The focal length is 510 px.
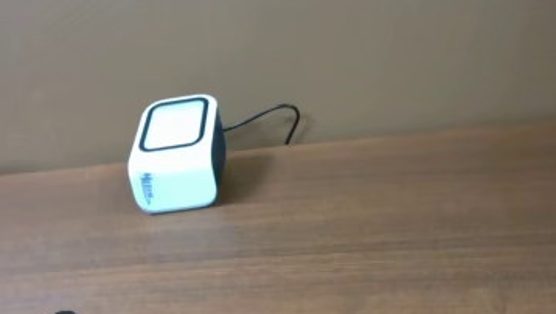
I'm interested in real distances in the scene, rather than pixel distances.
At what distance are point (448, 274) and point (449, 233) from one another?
0.052 meters

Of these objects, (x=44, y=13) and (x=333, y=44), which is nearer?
(x=333, y=44)

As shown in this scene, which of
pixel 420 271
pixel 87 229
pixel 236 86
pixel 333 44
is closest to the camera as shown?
pixel 420 271

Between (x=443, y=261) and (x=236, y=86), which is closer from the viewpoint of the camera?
(x=443, y=261)

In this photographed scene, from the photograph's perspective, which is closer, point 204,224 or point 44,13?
point 204,224

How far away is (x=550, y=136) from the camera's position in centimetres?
53.4

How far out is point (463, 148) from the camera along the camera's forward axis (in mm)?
548

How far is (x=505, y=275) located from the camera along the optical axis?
35.8 centimetres

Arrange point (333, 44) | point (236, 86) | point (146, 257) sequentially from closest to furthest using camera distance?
point (146, 257) < point (333, 44) < point (236, 86)

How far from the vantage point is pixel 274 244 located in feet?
1.495

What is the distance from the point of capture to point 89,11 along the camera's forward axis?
2.088 ft

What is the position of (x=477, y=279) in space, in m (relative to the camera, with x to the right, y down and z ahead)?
(0.149, 0.091, 0.362)

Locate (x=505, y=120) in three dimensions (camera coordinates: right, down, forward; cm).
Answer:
(28.1, -4.5, 59.6)

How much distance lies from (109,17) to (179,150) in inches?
8.56

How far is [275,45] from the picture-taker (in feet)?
2.004

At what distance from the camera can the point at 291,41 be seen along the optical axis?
60.4 cm

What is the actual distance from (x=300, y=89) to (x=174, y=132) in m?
0.167

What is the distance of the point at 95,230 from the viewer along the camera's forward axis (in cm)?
54.7

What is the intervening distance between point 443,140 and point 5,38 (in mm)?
564

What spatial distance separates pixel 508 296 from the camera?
339 mm

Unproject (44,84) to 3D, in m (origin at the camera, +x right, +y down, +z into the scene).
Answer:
(-0.305, -0.095, 0.693)

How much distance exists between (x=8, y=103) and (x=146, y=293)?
16.70 inches

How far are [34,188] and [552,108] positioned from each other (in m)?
0.657
